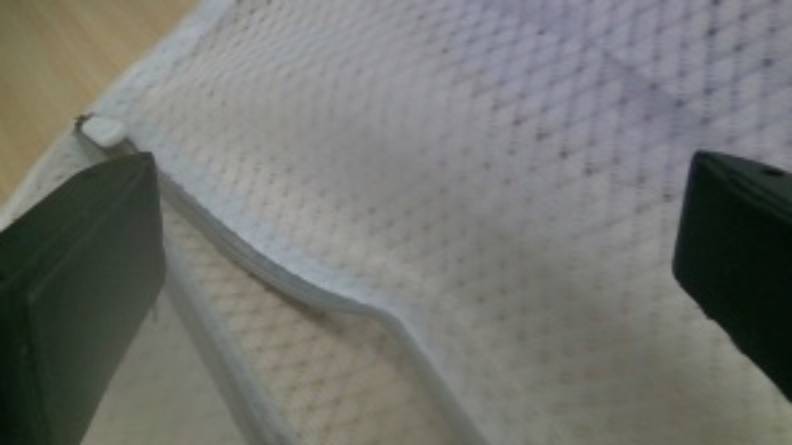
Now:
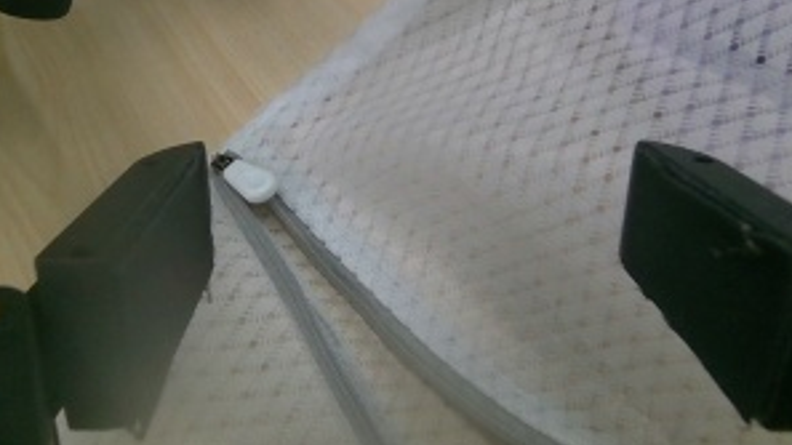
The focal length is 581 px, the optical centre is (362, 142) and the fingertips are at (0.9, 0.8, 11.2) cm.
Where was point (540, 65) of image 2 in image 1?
[346, 15]
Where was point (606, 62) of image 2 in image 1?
[395, 6]
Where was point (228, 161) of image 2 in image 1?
[88, 118]
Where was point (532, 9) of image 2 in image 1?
out of view
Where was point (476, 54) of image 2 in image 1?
[294, 11]
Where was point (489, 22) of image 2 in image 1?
out of view
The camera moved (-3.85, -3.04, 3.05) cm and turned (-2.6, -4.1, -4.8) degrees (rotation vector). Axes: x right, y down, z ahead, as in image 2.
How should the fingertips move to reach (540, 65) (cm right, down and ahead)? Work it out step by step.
Match in image 1: (346, 15)
Lens distortion: small
With the camera's turn undone = (346, 15) rotated by (2.6, 4.1, 4.8) degrees = (400, -12)
Disparity in x = 400 - 540 = -140 px
Pixels from centre = 400 - 362 = 38 px
Depth = (focal length * move right - pixels from centre * move ahead) / disparity = (581 * (-3.85) - 38 * 3.05) / (-140) = (-2236.85 - 115.9) / (-140) = -2352.75 / (-140) = 16.8 cm
Right of the camera = (x - centre x) * depth / focal length = (540 - 362) * 16.8 / 581 = 5.1 cm
Down from the camera = (y - centre y) * depth / focal length = (65 - 142) * 16.8 / 581 = -2.2 cm
Offset = (right, down, depth) - fingertips = (5.1, -2.2, 16.8) - (0.9, 0.8, 11.2) = (4.2, -3.0, 5.6) cm
If I closed now, would that point be between the fingertips? no
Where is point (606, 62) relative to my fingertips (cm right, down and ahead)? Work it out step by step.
Match in image 1: (395, 6)
Lens distortion: small
With the camera's turn undone = (395, 6) rotated by (2.6, 4.1, 4.8) degrees = (450, -18)
Disparity in x = 450 - 606 = -156 px
Pixels from centre = 450 - 362 = 88 px
Depth = (focal length * move right - pixels from centre * move ahead) / disparity = (581 * (-3.85) - 88 * 3.05) / (-156) = (-2236.85 - 268.4) / (-156) = -2505.25 / (-156) = 16.1 cm
Right of the camera = (x - centre x) * depth / focal length = (606 - 362) * 16.1 / 581 = 6.8 cm
Down from the camera = (y - centre y) * depth / focal length = (62 - 142) * 16.1 / 581 = -2.2 cm
Offset = (right, down, depth) - fingertips = (6.8, -2.2, 16.1) - (0.9, 0.8, 11.2) = (5.9, -3.0, 4.9) cm
If I closed now, would that point be between the fingertips? no
